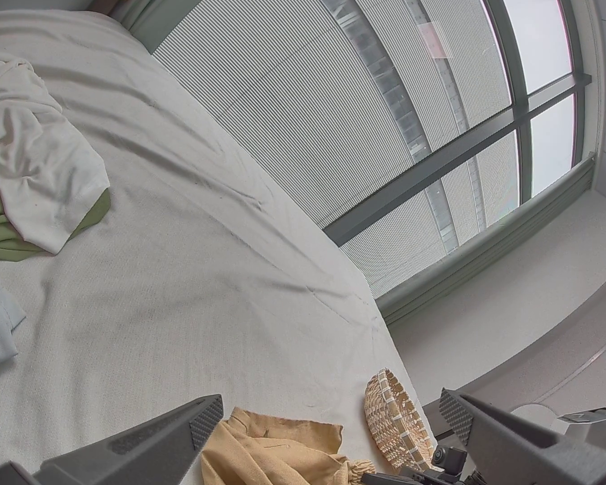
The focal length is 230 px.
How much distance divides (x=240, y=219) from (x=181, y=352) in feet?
1.156

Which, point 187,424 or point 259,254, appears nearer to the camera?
point 187,424

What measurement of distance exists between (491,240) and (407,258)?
0.712 m

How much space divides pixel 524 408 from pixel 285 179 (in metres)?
2.755

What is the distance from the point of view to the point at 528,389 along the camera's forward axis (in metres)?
1.257

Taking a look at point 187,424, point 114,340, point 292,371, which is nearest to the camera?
point 187,424

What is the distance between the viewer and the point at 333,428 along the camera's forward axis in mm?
267

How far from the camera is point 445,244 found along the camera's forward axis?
1612mm

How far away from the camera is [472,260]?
61.94 inches

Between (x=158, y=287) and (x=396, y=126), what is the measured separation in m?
1.341

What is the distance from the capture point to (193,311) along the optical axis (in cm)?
27.5

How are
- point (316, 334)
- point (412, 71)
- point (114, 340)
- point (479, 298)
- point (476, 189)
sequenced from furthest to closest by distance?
point (479, 298) → point (476, 189) → point (412, 71) → point (316, 334) → point (114, 340)

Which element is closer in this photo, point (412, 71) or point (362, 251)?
point (412, 71)

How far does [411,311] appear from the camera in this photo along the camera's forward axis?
1.801 meters

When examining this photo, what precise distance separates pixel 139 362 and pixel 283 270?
1.299 ft

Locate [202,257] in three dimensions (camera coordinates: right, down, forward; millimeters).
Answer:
(-157, 20, 353)

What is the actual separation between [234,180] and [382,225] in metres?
1.039

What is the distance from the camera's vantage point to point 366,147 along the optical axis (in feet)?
4.028

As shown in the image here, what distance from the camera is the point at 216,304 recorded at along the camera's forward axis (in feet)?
1.030

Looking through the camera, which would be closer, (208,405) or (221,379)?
(208,405)

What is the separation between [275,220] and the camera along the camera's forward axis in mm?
744

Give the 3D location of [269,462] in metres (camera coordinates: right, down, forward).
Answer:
(-0.036, 0.197, 0.155)

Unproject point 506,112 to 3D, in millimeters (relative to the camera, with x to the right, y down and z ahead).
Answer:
(1309, -932, 1123)
